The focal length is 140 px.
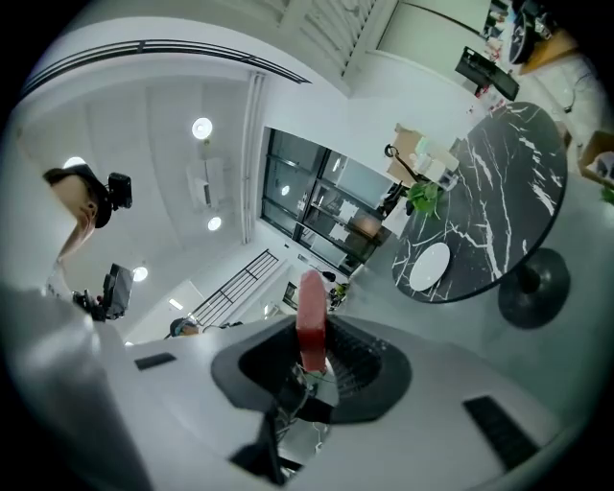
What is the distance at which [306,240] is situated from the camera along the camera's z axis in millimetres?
5430

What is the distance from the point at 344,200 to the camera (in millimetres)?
3882

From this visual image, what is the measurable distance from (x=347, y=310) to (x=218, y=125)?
228.88 inches

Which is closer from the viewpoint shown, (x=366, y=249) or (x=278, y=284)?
(x=366, y=249)

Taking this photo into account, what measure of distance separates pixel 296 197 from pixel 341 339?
4.83 metres

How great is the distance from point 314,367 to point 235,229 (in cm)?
671.1

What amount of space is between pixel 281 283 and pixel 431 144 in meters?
5.96

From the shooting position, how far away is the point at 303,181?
418.0cm

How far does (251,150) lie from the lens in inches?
152.08

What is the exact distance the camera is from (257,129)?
11.488ft

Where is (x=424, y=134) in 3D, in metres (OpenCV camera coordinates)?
(2.091, -2.020, 1.871)

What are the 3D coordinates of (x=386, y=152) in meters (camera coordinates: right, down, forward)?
(1.036, -1.260, 1.675)

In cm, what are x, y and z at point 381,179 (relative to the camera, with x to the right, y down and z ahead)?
(167.1, -153.2, 308.3)

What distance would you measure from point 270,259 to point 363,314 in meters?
4.41

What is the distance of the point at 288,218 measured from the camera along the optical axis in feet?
17.38

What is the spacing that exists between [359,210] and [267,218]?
12.522 feet

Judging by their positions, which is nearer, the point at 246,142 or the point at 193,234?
the point at 246,142

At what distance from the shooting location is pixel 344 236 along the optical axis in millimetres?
4456

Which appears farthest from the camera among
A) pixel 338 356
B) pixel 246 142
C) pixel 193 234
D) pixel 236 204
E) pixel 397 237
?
pixel 236 204

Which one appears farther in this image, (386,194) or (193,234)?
(193,234)

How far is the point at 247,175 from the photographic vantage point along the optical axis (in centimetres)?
435.6

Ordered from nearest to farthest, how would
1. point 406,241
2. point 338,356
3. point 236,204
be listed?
point 338,356, point 406,241, point 236,204

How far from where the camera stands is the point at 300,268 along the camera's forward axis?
226.41 inches
